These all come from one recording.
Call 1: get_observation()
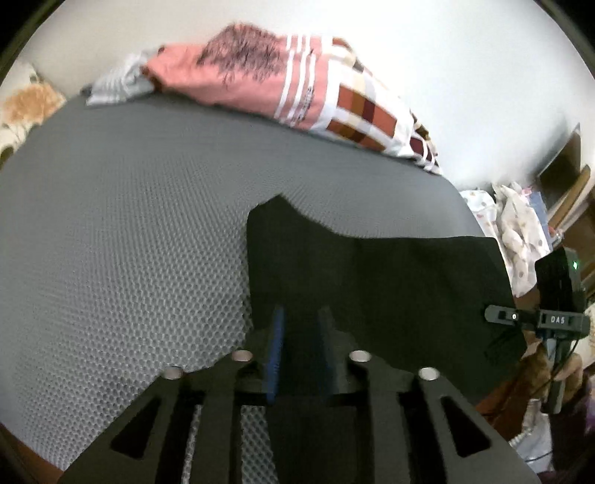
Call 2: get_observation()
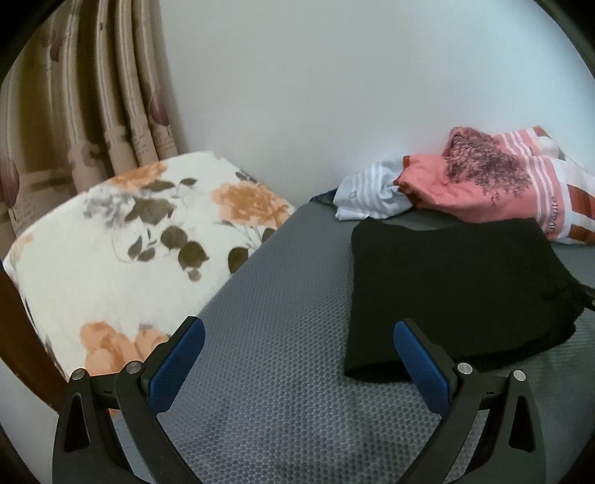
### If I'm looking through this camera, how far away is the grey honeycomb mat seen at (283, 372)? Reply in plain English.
The grey honeycomb mat seen at (283, 372) has a depth from the camera of 7.6 in.

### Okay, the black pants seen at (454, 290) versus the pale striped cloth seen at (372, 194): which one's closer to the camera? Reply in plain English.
Of the black pants seen at (454, 290) and the pale striped cloth seen at (372, 194), the camera is closer to the black pants.

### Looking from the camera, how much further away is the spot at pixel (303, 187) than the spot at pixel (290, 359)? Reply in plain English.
The spot at pixel (303, 187) sits deeper in the scene than the spot at pixel (290, 359), by 16.0 in.

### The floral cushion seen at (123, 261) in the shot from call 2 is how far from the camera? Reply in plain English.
Measured from the camera, the floral cushion seen at (123, 261) in the shot from call 2 is 10.2 in away.

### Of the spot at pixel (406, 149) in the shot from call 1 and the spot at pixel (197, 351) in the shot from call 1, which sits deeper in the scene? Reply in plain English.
Between the spot at pixel (406, 149) in the shot from call 1 and the spot at pixel (197, 351) in the shot from call 1, the object deeper in the scene is the spot at pixel (406, 149) in the shot from call 1.

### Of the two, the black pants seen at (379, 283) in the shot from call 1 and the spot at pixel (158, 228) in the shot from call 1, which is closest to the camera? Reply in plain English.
Depth-wise, of the black pants seen at (379, 283) in the shot from call 1 and the spot at pixel (158, 228) in the shot from call 1, the nearer is the spot at pixel (158, 228) in the shot from call 1.

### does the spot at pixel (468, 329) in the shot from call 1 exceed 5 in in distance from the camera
Yes

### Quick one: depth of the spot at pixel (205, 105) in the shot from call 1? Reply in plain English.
The distance between the lens and the spot at pixel (205, 105) in the shot from call 1 is 12.9 in.

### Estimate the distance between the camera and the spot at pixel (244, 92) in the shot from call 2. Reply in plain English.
In camera coordinates, the spot at pixel (244, 92) in the shot from call 2 has a depth of 19.8 in.

